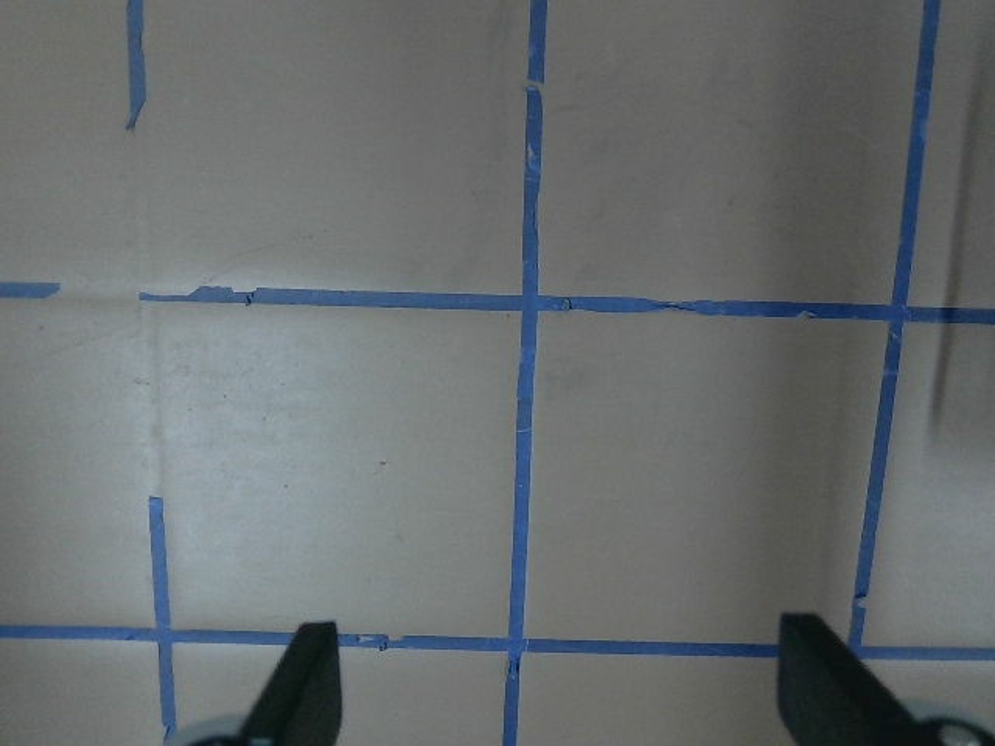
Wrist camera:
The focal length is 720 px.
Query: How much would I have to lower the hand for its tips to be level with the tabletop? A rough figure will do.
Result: The tool tip's height over the tabletop is 12 in.
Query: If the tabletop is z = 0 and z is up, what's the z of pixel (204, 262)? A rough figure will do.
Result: Pixel (204, 262) is 0 in above the tabletop.
